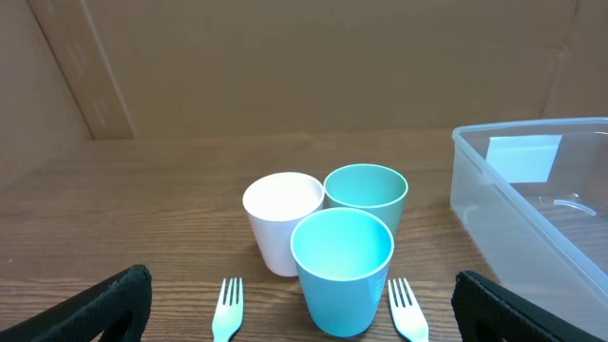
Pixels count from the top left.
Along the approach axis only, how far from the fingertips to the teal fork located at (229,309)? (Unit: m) 0.121m.
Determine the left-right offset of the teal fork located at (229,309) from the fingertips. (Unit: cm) 6.7cm left.
